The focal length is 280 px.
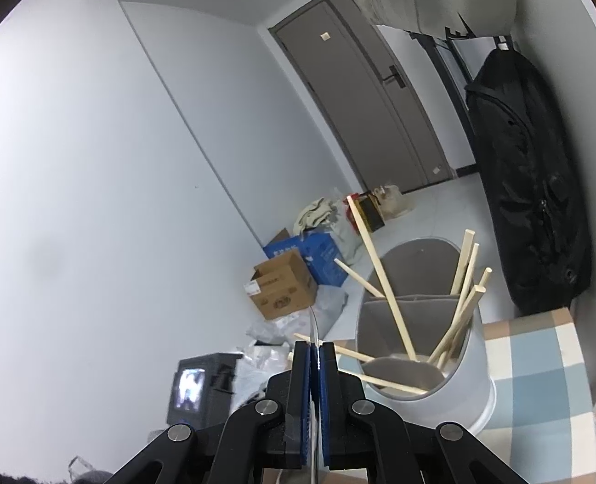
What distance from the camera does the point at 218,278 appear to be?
4.139ft

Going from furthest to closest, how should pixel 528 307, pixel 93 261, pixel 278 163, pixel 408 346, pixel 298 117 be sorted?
pixel 298 117, pixel 278 163, pixel 93 261, pixel 528 307, pixel 408 346

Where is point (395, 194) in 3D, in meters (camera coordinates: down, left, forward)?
(-0.366, -0.716, 2.003)

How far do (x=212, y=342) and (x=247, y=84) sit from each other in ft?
5.721

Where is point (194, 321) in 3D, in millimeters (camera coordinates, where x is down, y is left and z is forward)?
(323, 440, 1104)

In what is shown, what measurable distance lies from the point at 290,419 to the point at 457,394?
16.2 cm

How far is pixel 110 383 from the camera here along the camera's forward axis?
0.753m

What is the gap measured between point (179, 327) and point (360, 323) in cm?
100.1

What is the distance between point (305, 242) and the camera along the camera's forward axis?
4.757ft

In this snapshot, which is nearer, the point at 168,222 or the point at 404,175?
the point at 168,222

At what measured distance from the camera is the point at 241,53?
6.196 feet

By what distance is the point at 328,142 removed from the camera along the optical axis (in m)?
2.515

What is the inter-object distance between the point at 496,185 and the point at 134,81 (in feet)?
5.195

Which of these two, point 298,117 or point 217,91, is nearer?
point 217,91

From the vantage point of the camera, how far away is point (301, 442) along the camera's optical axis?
0.212 feet

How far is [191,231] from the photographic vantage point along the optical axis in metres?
1.222

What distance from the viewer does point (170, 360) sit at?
3.158 ft
